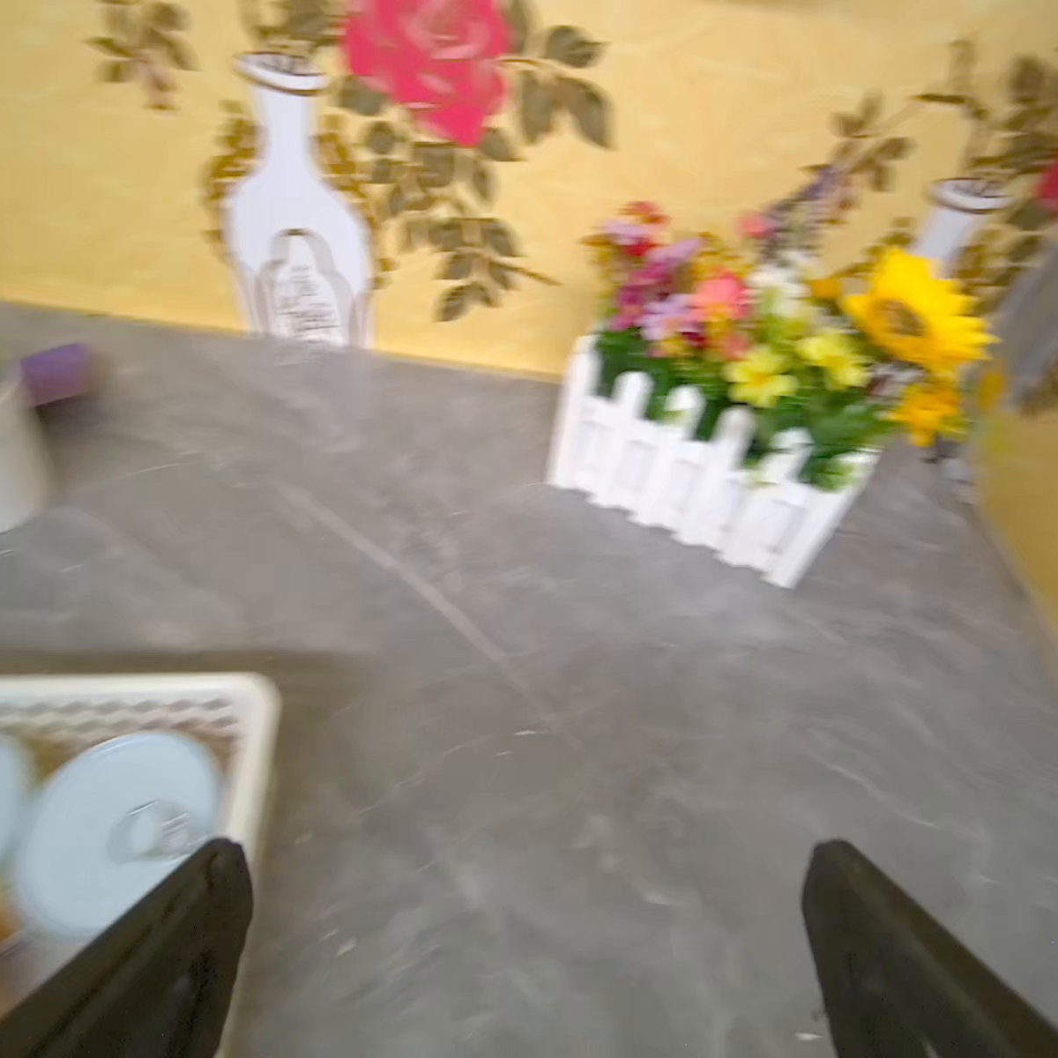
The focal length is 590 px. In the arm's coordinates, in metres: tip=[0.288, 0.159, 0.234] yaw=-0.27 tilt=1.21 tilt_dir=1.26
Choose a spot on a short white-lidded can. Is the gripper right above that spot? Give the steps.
Short white-lidded can: pixel (126, 809)
Going straight down, the gripper lands at: (459, 1030)
Offset right in the picture ≈ -0.145 m
Offset up in the picture ≈ 0.059 m
Picture right, in the arm's axes = (cos(yaw), sin(yaw)) = (cos(-0.27), sin(-0.27)) = (0.964, -0.267)
Picture up, in the arm's axes = (-sin(yaw), cos(yaw)) = (0.267, 0.964)
Move = offset right · picture right + offset up · picture up = -0.145 · (0.964, -0.267) + 0.059 · (0.267, 0.964) = (-0.124, 0.096) m
Goal = tip + move = (0.288, 0.159) + (-0.124, 0.096) = (0.164, 0.255) m
Length of the move = √((-0.124)² + 0.096²) = 0.157 m
Lined up (within 0.02 m)? 0.157 ≥ 0.02, so no
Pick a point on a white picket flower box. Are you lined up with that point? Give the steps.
White picket flower box: pixel (679, 482)
Going straight down, the gripper lands at: (459, 1030)
Offset right in the picture ≈ 0.141 m
Offset up in the picture ≈ 0.298 m
Picture right, in the arm's axes = (cos(yaw), sin(yaw)) = (cos(-0.27), sin(-0.27)) = (0.964, -0.267)
Picture up, in the arm's axes = (-sin(yaw), cos(yaw)) = (0.267, 0.964)
Move = offset right · picture right + offset up · picture up = 0.141 · (0.964, -0.267) + 0.298 · (0.267, 0.964) = (0.215, 0.250) m
Goal = tip + move = (0.288, 0.159) + (0.215, 0.250) = (0.503, 0.409) m
Length of the move = √(0.215² + 0.250²) = 0.330 m
Lined up (within 0.02 m)? 0.330 ≥ 0.02, so no
